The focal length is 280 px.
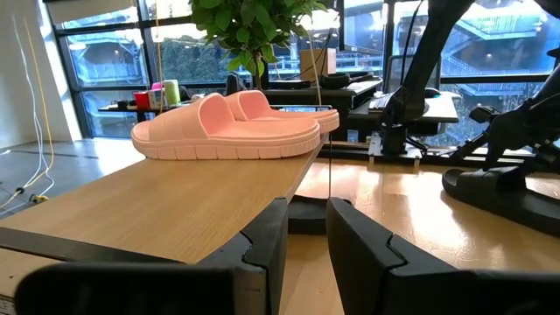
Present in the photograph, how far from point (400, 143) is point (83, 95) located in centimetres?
489.9

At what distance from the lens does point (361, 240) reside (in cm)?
7.1

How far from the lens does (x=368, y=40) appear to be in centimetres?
263.5

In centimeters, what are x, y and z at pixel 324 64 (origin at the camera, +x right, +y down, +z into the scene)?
(19.9, -45.7, 135.4)

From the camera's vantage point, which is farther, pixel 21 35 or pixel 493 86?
pixel 21 35

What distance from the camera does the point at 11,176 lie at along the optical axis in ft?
10.899

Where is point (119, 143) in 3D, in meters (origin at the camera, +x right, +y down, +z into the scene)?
(-2.542, -0.260, 4.389)

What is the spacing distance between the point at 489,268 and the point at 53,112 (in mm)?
5396

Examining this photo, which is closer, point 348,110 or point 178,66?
point 348,110

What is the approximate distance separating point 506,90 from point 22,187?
16.397 feet

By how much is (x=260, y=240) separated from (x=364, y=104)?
1267 millimetres

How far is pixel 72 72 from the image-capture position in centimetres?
412.7

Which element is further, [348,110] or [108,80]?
[108,80]

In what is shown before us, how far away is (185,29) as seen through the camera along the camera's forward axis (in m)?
3.431

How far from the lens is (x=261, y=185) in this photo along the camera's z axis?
0.823 feet

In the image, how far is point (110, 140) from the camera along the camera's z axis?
14.765 feet

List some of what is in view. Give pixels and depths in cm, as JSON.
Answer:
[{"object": "slide", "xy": [499, 189], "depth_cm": 48.3}]

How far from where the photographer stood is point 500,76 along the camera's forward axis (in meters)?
2.613
